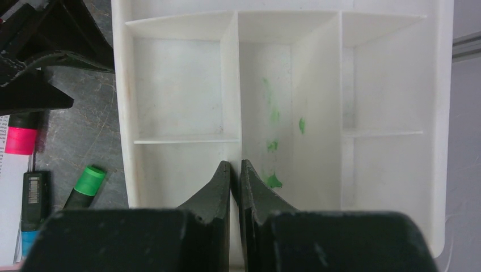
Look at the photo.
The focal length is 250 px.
Operator: By how much should the gripper move forward to bring its tips level with the green marker located at x=84, y=191? Use a full sentence.
Robot: Counting only the direction the gripper points, the green marker located at x=84, y=191 is ahead of the jaw tips by 6.3 cm.
Operator: Estimate the left/right move needed to align the gripper with the green marker located at x=84, y=191. Use a full sentence.
Robot: Measured left/right from the fingertips, the green marker located at x=84, y=191 sits 19.9 cm left.
